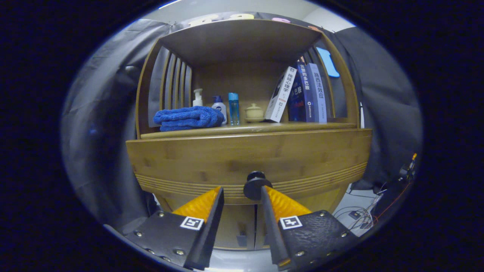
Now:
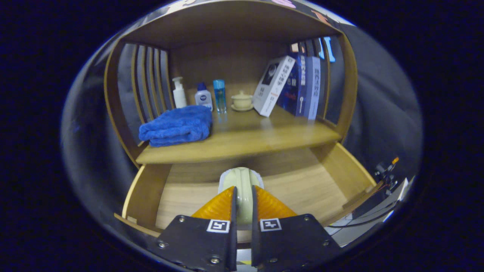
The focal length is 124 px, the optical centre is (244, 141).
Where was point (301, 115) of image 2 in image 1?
[312, 119]
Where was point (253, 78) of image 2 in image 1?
[266, 96]
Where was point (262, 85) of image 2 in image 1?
[273, 98]
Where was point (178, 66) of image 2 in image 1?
[200, 82]
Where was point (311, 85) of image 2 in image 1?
[315, 88]
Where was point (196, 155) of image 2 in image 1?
[199, 131]
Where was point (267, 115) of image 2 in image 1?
[277, 120]
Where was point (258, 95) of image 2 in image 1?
[270, 108]
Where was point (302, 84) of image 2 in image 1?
[307, 88]
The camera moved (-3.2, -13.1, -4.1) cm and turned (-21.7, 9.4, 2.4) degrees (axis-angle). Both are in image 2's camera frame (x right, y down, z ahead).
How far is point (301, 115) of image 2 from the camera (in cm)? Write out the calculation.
Same point in image 1: (312, 119)
Lens distortion: too large to triangulate
Estimated depth ≈ 38.9 cm
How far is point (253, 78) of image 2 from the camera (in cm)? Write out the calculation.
Same point in image 1: (266, 96)
Lens distortion: too large to triangulate
Estimated depth ≈ 46.5 cm
